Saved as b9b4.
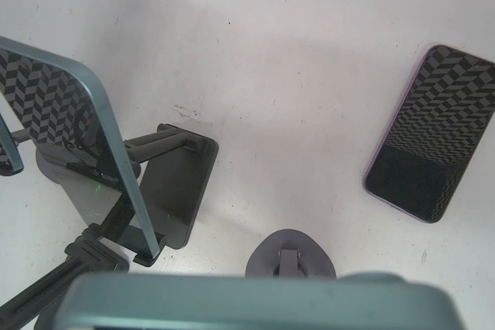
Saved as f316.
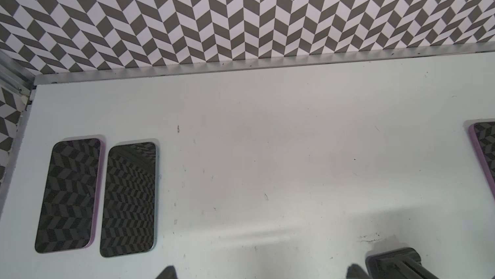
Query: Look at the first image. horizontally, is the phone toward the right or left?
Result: right
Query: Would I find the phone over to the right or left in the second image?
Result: left
